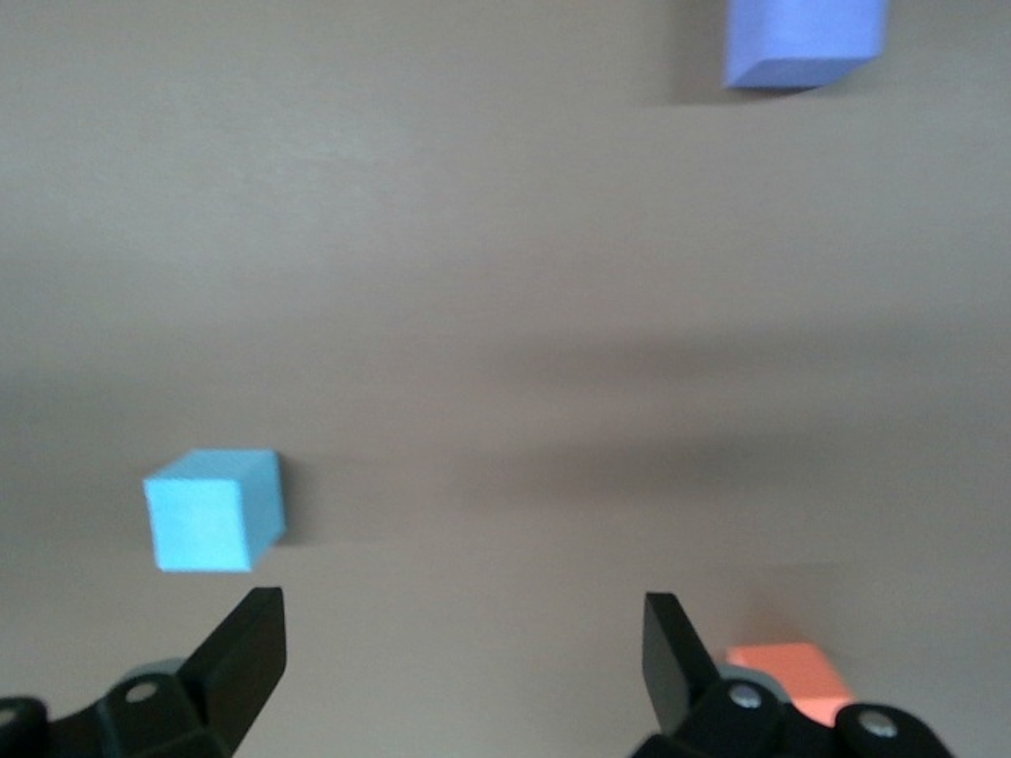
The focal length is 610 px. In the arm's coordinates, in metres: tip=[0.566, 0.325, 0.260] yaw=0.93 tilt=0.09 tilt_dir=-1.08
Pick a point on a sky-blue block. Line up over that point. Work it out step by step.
Sky-blue block: at (215, 506)
Going straight down, the gripper lands at: (504, 394)
Gap right in the image ≈ -0.179 m
Gap up in the image ≈ -0.059 m
Image right, in the arm's axes = (cos(yaw), sin(yaw)) = (cos(0.93), sin(0.93)) = (0.598, 0.802)
Image up, in the arm's axes = (-sin(yaw), cos(yaw)) = (-0.802, 0.598)
Move = gap right × image right + gap up × image up = -0.179 × (0.598, 0.802) + (-0.059) × (-0.802, 0.598) = (-0.060, -0.179) m
Goal = tip + move = (0.566, 0.325) + (-0.060, -0.179) = (0.506, 0.146) m
Distance to move = √((-0.060)² + (-0.179)²) = 0.189 m
Lined up already (within 0.02 m)? 0.189 ≥ 0.02, so no
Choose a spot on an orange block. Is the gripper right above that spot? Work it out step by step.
Orange block: at (806, 671)
Going straight down, the gripper lands at: (504, 394)
Gap right in the image ≈ 0.214 m
Gap up in the image ≈ -0.200 m
Image right, in the arm's axes = (cos(yaw), sin(yaw)) = (cos(0.93), sin(0.93)) = (0.598, 0.802)
Image up, in the arm's axes = (-sin(yaw), cos(yaw)) = (-0.802, 0.598)
Move = gap right × image right + gap up × image up = 0.214 × (0.598, 0.802) + (-0.200) × (-0.802, 0.598) = (0.288, 0.052) m
Goal = tip + move = (0.566, 0.325) + (0.288, 0.052) = (0.854, 0.377) m
Distance to move = √(0.288² + 0.052²) = 0.293 m
Lined up (within 0.02 m)? 0.293 ≥ 0.02, so no
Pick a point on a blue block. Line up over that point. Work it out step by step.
Blue block: at (784, 43)
Going straight down, the gripper lands at: (504, 394)
Gap right in the image ≈ 0.150 m
Gap up in the image ≈ 0.198 m
Image right, in the arm's axes = (cos(yaw), sin(yaw)) = (cos(0.93), sin(0.93)) = (0.598, 0.802)
Image up, in the arm's axes = (-sin(yaw), cos(yaw)) = (-0.802, 0.598)
Move = gap right × image right + gap up × image up = 0.150 × (0.598, 0.802) + 0.198 × (-0.802, 0.598) = (-0.069, 0.239) m
Goal = tip + move = (0.566, 0.325) + (-0.069, 0.239) = (0.497, 0.564) m
Distance to move = √((-0.069)² + 0.239²) = 0.249 m
Lined up already (within 0.02 m)? 0.249 ≥ 0.02, so no
